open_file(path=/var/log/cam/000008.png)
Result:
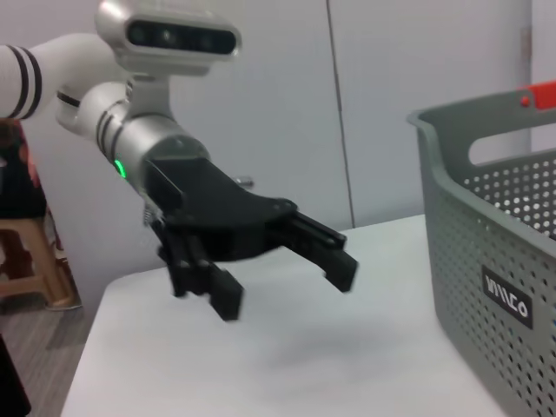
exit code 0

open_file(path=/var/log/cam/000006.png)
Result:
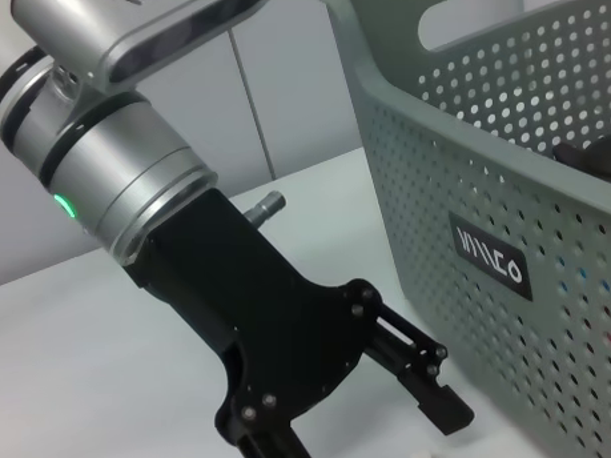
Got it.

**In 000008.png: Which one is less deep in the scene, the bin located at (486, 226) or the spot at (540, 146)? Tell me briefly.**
The bin located at (486, 226).

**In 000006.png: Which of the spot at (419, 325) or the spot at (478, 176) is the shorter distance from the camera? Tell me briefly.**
The closer one is the spot at (478, 176).

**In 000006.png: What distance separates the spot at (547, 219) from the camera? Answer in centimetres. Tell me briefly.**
Maybe 27.1 centimeters.

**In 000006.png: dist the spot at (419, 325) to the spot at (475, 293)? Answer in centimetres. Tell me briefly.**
My estimate is 11.6 centimeters.

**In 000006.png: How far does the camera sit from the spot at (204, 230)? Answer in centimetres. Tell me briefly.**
Close to 32.2 centimeters.

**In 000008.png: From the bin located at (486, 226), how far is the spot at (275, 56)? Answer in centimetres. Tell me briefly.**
About 40.3 centimeters, straight-line.

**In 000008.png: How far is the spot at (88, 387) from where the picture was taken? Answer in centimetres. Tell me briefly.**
It's roughly 49.8 centimeters from the lens.

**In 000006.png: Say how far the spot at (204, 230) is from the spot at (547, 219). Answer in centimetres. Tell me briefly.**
About 13.1 centimeters, straight-line.

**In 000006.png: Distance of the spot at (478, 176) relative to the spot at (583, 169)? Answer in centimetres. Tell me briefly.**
I get 20.4 centimeters.

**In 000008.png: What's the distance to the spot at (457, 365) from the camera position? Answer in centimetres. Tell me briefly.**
It's roughly 44.1 centimeters from the lens.

